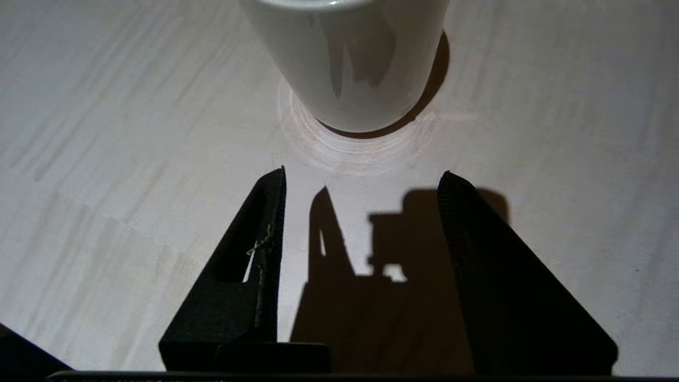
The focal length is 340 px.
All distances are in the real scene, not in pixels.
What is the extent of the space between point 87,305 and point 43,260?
4.2cm

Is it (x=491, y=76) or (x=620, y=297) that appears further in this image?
(x=491, y=76)

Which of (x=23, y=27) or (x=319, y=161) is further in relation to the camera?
(x=23, y=27)

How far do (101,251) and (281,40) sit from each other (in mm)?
169

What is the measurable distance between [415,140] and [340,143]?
0.133ft

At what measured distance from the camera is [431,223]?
0.566ft

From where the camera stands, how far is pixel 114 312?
0.614 feet

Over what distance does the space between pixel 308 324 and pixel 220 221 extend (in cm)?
7.5

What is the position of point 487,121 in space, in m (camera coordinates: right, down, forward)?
(0.076, -0.038, 0.178)

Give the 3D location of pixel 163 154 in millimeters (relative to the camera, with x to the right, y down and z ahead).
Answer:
(-109, -24, 206)

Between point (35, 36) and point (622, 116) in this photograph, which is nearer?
point (622, 116)

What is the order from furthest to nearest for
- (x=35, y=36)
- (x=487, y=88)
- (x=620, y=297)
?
(x=35, y=36), (x=487, y=88), (x=620, y=297)

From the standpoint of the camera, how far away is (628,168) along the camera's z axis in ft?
0.52

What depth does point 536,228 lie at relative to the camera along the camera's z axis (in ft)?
0.53

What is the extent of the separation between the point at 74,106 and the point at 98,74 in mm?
27

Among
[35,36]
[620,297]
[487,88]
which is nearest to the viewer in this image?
[620,297]

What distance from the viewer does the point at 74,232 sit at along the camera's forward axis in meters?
0.20

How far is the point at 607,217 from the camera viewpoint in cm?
15.6

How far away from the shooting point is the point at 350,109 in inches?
5.94

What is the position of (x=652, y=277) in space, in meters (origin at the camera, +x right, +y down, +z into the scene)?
(0.134, 0.036, 0.147)

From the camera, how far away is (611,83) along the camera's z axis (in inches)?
6.65

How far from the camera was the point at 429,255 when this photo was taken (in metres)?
0.17

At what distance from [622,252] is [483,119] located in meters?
0.09
